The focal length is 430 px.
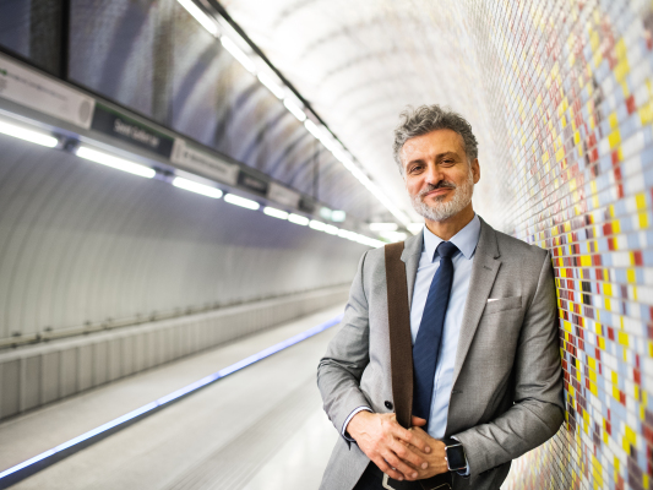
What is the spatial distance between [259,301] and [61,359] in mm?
8251

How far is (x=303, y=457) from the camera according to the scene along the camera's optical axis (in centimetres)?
498

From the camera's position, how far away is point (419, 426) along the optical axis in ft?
5.80

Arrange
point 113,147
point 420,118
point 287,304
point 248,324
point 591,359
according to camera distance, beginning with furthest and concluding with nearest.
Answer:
point 287,304 > point 248,324 > point 113,147 > point 420,118 > point 591,359

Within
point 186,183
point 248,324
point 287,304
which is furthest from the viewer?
point 287,304

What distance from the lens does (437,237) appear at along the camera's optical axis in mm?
1988

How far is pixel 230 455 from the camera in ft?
16.3

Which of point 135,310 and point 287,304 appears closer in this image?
point 135,310

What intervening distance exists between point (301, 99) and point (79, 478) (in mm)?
7198

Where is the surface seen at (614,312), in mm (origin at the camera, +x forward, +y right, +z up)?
(1146, 756, -179)

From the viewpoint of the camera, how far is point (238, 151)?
423 inches

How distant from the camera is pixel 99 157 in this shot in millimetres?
5168

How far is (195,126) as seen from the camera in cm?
897

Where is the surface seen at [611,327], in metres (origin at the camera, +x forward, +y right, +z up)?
(1.16, 0.76, -0.22)

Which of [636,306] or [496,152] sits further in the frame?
[496,152]

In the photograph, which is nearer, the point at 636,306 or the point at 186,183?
the point at 636,306

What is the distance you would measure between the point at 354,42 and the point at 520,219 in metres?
4.76

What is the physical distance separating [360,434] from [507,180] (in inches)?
76.8

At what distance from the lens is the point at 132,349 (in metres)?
8.27

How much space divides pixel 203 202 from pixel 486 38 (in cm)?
816

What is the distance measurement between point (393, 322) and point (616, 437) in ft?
2.89

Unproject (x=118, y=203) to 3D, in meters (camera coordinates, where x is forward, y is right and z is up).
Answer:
(7.39, -3.61, 0.71)

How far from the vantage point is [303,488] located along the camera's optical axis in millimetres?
4317
